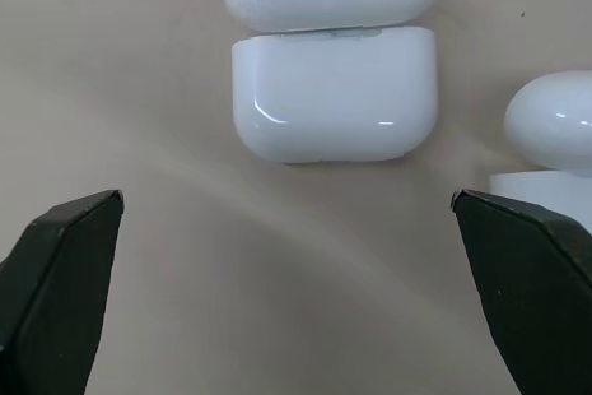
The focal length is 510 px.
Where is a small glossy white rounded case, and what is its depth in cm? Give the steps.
Location: (340, 94)
Edges: (234, 102), (436, 91)
Span in pixels = √((436 − 234)² + (102 − 91)²) = 202 px
Actual span ≈ 4.5 cm
Depth = focal length × actual span ÷ span in pixels = 510 × 4.5 ÷ 202 = 11.4 cm
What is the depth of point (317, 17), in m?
0.11
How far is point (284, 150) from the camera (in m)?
0.12
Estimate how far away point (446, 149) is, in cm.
12.0
